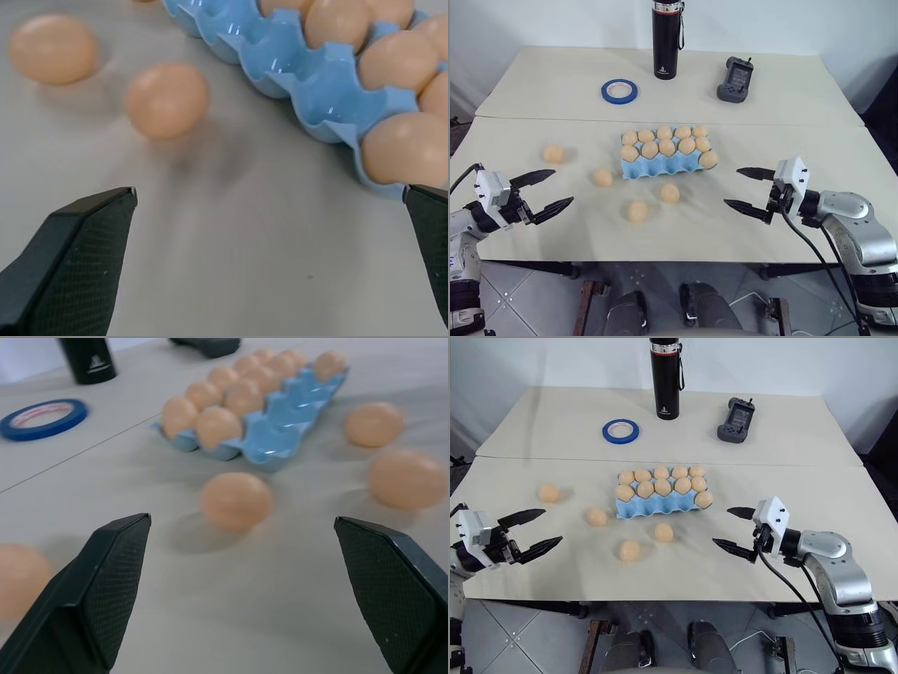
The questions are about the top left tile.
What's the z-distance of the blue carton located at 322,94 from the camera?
It's roughly 0.226m from the lens.

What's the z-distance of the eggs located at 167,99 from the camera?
It's roughly 0.207m from the lens.

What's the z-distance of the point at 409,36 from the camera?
It's roughly 0.231m from the lens.

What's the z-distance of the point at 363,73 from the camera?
It's roughly 0.241m from the lens.

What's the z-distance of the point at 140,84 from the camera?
It's roughly 0.212m from the lens.

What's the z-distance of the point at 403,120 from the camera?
It's roughly 0.189m from the lens.

